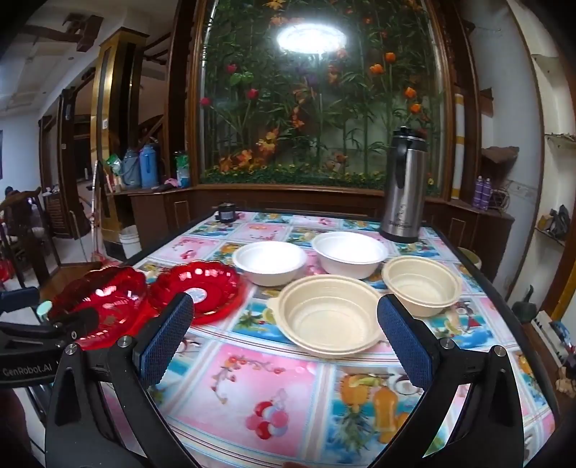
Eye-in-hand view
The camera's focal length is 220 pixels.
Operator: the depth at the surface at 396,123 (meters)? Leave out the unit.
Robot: 1.163
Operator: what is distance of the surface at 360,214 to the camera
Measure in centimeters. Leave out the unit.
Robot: 133.4
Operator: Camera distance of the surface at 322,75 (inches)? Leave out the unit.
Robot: 44.2
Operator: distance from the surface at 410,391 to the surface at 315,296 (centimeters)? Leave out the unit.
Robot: 19.3
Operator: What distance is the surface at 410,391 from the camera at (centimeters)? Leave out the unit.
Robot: 17.1
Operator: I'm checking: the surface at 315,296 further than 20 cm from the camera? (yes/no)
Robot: yes
